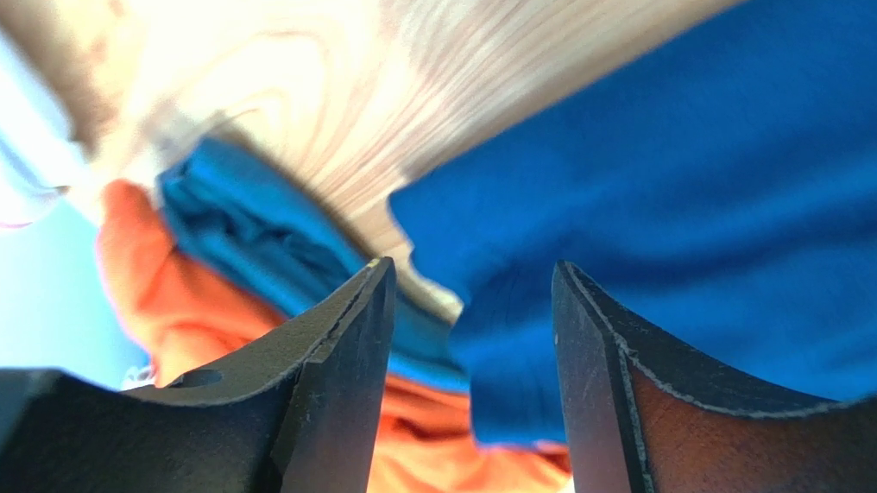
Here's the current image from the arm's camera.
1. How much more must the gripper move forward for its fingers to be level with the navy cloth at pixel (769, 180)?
Roughly 1.9 centimeters
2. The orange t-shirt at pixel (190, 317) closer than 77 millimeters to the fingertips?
Nope
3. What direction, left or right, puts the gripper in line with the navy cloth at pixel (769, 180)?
Right
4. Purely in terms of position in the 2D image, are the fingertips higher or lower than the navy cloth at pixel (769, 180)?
Lower
